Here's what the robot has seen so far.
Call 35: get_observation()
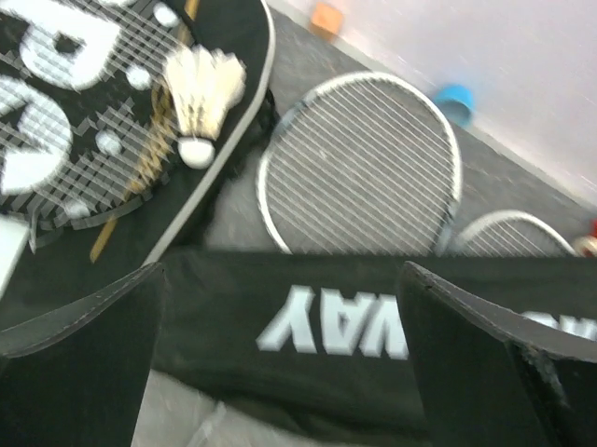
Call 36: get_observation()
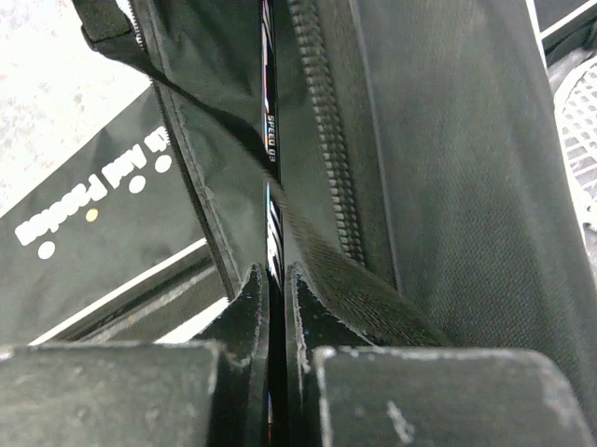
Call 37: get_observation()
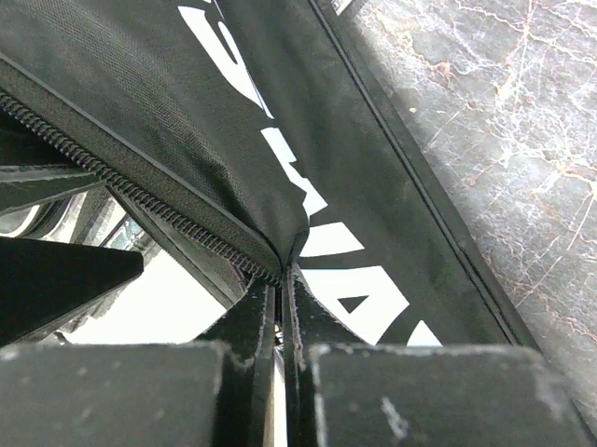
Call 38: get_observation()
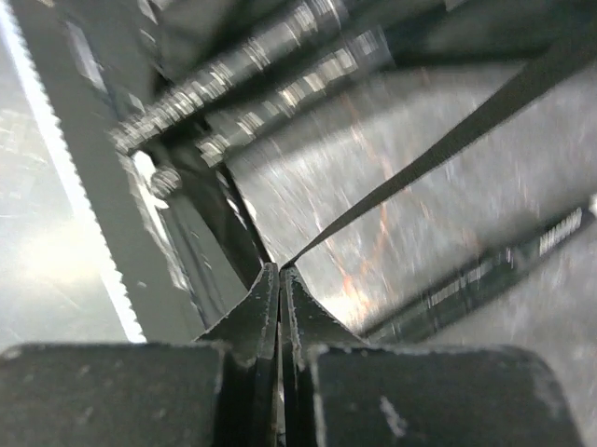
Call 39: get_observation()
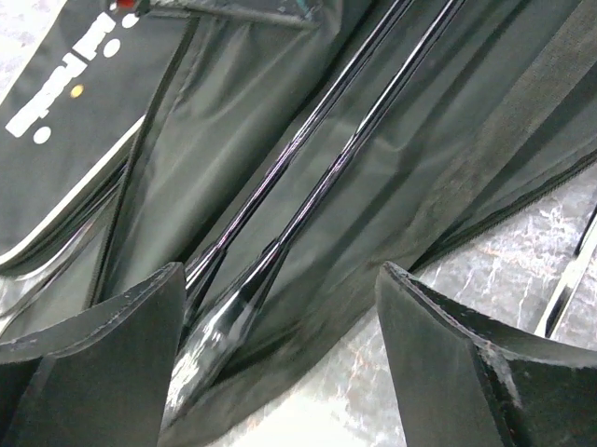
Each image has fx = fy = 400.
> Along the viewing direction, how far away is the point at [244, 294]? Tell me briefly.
It's about 18.9 cm away.
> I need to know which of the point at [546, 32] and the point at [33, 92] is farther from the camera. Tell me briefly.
Probably the point at [33, 92].
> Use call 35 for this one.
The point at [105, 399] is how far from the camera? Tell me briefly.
Roughly 9.9 cm.
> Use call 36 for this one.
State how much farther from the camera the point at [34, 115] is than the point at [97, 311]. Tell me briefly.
by 8.5 cm
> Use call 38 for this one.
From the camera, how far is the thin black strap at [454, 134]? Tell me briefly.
That's 24.8 cm.
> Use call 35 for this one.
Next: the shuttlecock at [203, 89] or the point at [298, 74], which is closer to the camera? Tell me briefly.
The shuttlecock at [203, 89], by the look of it.
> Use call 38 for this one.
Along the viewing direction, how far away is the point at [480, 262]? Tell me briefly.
24.6 cm.
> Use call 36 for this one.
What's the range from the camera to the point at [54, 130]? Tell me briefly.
Depth: 33.1 cm.
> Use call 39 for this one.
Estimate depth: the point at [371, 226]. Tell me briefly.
It's 22.2 cm away.
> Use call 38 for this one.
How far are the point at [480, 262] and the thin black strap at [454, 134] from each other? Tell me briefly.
I get 7.9 cm.
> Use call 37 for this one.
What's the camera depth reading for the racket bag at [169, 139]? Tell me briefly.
13.3 cm.
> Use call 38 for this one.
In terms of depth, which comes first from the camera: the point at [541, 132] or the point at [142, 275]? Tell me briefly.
The point at [541, 132], by the look of it.
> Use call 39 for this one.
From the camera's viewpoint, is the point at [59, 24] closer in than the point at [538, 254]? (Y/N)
N
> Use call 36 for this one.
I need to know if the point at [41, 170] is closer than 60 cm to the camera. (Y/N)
Y
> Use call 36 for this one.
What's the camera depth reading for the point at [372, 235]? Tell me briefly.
Roughly 12.0 cm.
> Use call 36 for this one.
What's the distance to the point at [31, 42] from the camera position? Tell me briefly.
Depth: 36.8 cm.
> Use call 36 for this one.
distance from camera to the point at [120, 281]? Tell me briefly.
The camera is 26.2 cm from the point at [120, 281].
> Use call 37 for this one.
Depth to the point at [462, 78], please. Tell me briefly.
Roughly 18.9 cm from the viewpoint.
